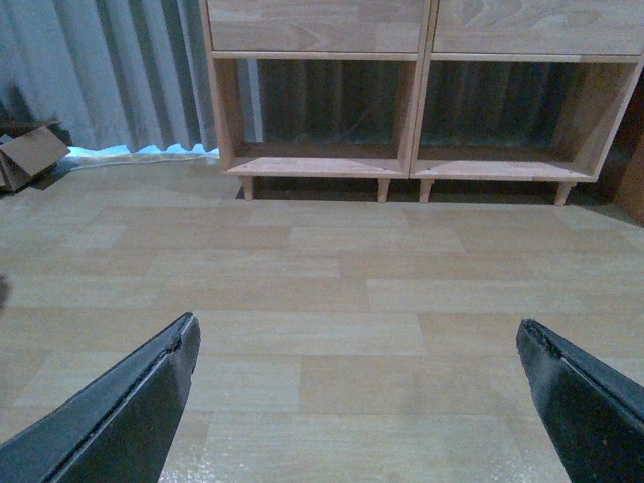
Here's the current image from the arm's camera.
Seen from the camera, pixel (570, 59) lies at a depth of 108 cm.
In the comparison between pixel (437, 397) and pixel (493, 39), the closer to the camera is pixel (437, 397).
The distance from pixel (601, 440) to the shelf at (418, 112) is 123 cm.
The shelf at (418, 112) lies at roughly 120 cm from the camera.
